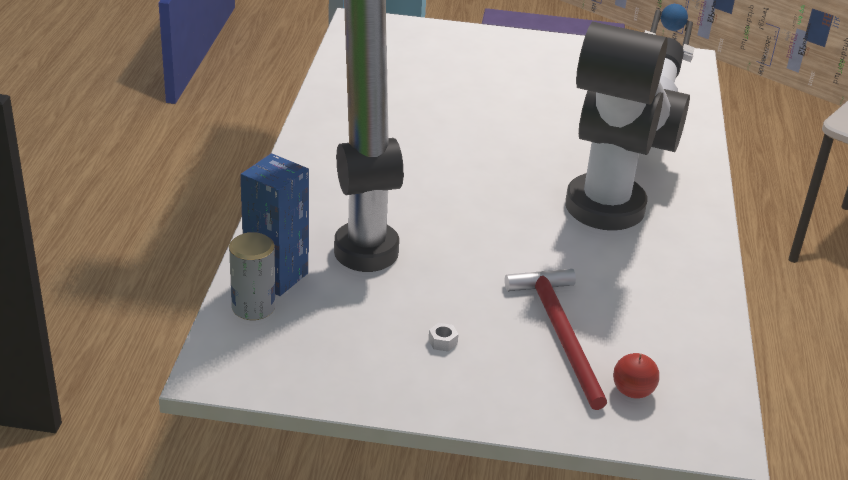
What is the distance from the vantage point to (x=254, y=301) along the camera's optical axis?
1.822 metres

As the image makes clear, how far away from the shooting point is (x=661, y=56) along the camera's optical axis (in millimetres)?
1868

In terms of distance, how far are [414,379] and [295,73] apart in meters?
2.759

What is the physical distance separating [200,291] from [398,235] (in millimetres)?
1463

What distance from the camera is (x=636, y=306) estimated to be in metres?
1.930

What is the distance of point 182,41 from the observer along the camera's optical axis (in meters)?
4.125

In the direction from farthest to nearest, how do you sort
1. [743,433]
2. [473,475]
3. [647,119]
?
[473,475], [647,119], [743,433]

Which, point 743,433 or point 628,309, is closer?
point 743,433

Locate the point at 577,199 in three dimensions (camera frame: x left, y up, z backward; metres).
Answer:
(-0.264, 0.070, -2.104)

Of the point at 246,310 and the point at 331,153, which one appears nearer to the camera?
the point at 246,310

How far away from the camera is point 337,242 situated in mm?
1965

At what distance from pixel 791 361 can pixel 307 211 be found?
1822 mm

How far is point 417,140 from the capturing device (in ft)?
7.544

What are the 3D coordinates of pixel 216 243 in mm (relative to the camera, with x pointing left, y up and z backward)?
(595, -10, -3517)

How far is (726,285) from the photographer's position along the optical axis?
198.8cm

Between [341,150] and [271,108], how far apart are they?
2.332m

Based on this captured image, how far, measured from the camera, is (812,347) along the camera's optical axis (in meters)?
3.293
